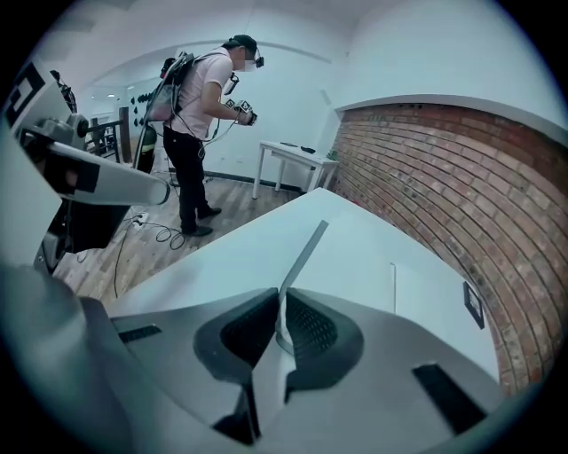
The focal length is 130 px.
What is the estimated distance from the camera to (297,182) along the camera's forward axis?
2.156 m

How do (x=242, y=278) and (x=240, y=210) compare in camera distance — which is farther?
(x=240, y=210)

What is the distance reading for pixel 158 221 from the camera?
1079 millimetres

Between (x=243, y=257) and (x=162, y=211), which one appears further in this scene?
(x=162, y=211)

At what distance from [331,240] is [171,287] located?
245mm

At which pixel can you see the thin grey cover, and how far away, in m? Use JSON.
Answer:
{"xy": [305, 256], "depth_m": 0.193}

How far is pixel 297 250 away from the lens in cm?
19.9

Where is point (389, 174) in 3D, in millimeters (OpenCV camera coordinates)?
(761, -355, 775)

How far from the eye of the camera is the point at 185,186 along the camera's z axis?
856mm

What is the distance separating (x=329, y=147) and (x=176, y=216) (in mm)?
2166

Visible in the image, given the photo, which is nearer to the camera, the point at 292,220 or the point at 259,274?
the point at 259,274

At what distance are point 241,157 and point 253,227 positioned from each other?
6.731 feet

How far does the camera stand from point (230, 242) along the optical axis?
0.589 ft

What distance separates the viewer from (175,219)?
1.162m

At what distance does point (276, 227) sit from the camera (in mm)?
230

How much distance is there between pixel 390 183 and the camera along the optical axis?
0.768 metres

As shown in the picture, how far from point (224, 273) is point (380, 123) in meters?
1.464

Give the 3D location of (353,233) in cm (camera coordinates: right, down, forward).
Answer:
(15.6, 2.2, 27.4)
